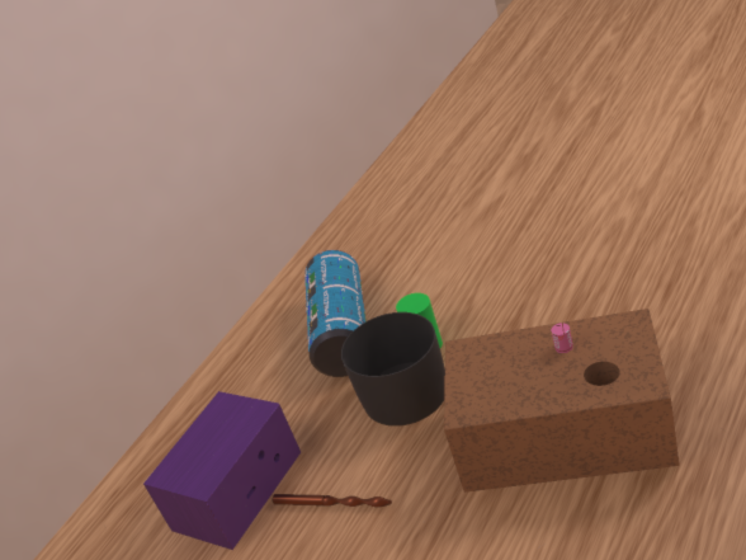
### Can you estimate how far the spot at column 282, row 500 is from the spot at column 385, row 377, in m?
0.124 m

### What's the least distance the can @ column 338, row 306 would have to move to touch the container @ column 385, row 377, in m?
0.008 m

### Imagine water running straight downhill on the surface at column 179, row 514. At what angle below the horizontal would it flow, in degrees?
90 deg

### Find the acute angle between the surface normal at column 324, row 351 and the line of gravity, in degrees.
89 deg

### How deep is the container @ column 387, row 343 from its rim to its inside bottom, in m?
0.054 m

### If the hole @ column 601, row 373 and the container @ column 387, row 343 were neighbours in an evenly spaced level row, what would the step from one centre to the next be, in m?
0.181 m

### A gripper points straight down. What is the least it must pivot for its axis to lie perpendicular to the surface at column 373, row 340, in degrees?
88 deg

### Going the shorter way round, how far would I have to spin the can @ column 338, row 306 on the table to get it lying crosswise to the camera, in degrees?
85 deg

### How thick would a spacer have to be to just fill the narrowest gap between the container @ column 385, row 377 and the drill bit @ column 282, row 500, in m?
0.077 m

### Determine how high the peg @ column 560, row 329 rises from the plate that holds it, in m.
0.018 m

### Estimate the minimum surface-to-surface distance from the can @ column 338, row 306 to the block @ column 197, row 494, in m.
0.075 m

